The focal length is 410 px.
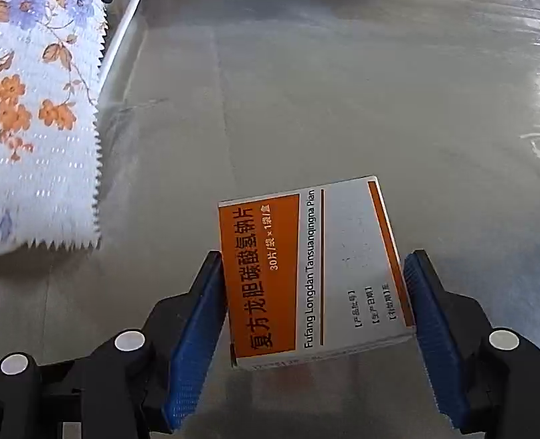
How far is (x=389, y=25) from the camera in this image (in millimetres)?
290

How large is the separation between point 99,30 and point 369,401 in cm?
24.6

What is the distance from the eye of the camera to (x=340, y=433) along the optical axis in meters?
0.153

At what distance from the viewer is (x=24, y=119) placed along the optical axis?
7.06 inches

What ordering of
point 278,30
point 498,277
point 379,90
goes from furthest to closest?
1. point 278,30
2. point 379,90
3. point 498,277

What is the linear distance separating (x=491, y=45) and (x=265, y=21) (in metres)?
0.188

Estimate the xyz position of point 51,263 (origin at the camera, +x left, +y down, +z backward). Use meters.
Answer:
(0.114, 0.026, -0.193)

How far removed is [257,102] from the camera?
24.6 centimetres

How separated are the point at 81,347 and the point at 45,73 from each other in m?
0.139

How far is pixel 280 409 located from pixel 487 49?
0.976ft

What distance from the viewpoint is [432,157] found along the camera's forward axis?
0.222 m

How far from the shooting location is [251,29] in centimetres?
28.6

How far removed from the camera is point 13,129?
17.4 cm

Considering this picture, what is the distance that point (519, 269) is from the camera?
0.184 m

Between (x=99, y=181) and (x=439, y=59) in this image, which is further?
(x=439, y=59)

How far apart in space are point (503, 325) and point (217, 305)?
0.143 metres

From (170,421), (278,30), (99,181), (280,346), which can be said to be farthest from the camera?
(278,30)

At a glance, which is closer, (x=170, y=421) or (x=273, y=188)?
(x=170, y=421)

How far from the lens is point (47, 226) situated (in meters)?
0.181

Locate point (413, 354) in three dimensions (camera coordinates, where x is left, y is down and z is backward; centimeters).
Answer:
(-6.1, 6.2, -16.8)

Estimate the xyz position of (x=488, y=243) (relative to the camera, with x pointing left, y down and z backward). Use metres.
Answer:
(-0.112, 0.016, -0.193)

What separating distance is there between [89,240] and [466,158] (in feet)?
0.702
